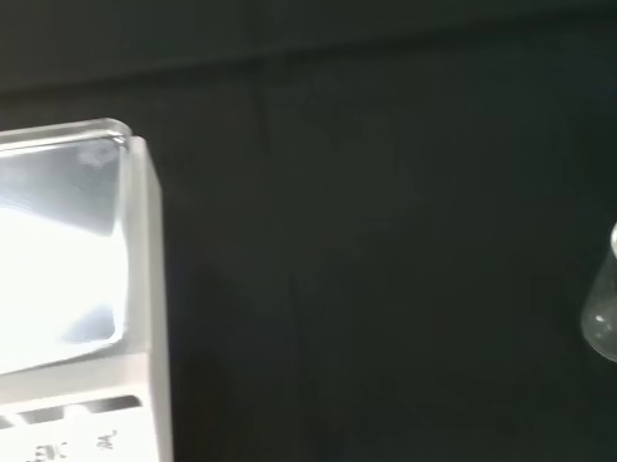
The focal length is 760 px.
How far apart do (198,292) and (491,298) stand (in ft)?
0.572

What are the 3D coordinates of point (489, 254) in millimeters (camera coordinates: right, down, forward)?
(111, 15, 474)

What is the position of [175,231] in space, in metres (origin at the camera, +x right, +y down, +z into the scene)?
(-0.086, 0.000, 0.493)

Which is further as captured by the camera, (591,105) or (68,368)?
(591,105)

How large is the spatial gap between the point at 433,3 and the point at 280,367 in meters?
0.352

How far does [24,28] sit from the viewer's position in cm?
63.0

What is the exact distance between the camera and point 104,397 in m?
0.366

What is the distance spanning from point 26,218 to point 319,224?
0.587ft

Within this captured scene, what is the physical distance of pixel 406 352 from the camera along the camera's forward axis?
433 mm

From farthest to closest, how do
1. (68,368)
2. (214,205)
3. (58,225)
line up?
(214,205), (58,225), (68,368)

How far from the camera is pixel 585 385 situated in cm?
41.9

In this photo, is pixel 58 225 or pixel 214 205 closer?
pixel 58 225

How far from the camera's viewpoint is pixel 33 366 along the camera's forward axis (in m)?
0.366

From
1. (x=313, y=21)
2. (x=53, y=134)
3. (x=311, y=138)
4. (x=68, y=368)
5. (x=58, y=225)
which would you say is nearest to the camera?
(x=68, y=368)

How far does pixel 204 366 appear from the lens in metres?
0.431

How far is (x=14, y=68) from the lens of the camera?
1.966 feet

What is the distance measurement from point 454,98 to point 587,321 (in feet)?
0.666

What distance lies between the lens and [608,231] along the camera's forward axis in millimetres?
483

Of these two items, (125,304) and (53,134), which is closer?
(125,304)

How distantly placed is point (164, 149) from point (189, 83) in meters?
0.070

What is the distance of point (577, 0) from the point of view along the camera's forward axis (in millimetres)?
628

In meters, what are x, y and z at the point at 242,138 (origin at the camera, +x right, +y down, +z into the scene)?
(-0.047, -0.066, 0.544)

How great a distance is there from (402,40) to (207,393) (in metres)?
0.328
